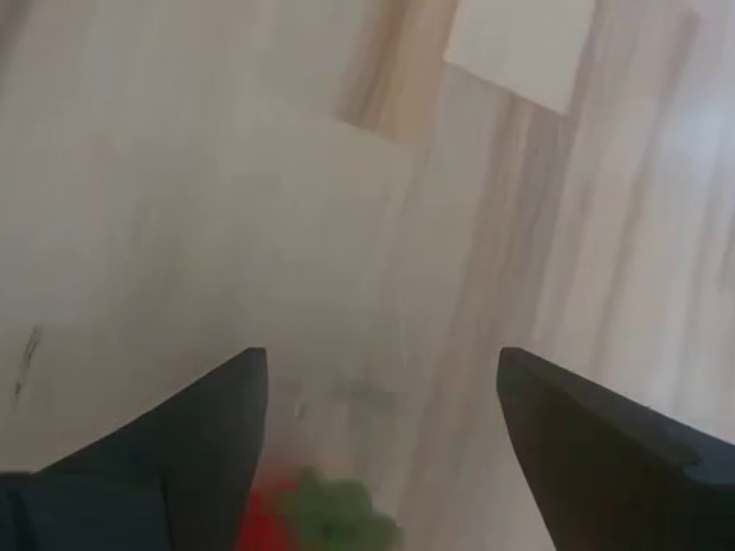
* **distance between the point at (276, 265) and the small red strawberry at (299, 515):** 6.0 cm.
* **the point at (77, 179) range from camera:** 10.2 cm.
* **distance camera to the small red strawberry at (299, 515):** 11.8 cm.
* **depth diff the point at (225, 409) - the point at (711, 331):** -8.6 cm.
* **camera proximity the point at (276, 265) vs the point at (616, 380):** The point at (276, 265).
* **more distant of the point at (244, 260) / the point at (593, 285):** The point at (593, 285).
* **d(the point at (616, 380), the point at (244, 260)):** 11.4 cm.
